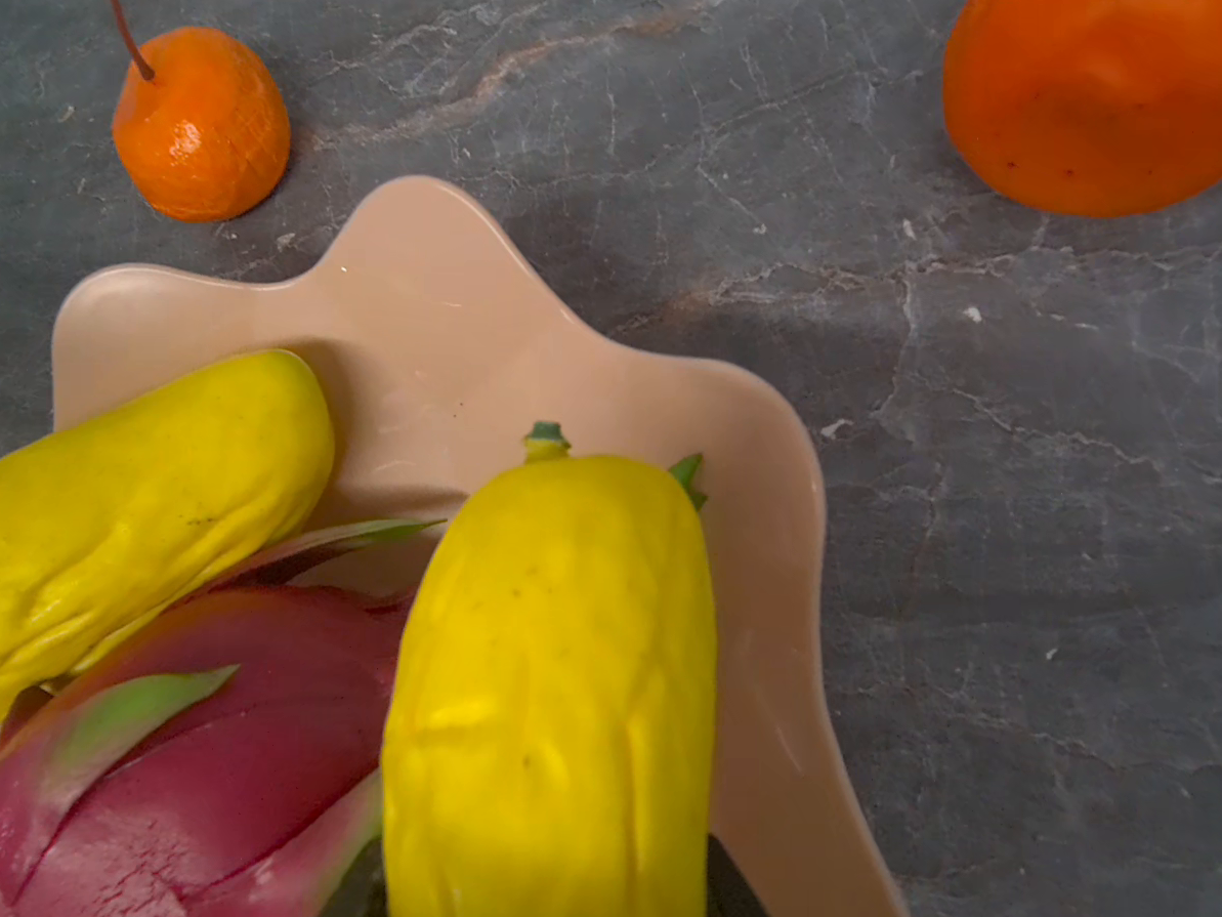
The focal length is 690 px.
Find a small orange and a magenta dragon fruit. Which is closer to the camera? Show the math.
Small orange: pixel (204, 117), depth ≈ 23.1 cm
Magenta dragon fruit: pixel (169, 813), depth ≈ 12.4 cm
Depths: 12.4 < 23.1
Answer: magenta dragon fruit
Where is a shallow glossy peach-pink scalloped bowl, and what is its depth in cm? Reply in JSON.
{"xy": [429, 326], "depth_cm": 18.1}
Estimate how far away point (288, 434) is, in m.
0.171
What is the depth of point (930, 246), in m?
0.198
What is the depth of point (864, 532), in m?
0.186
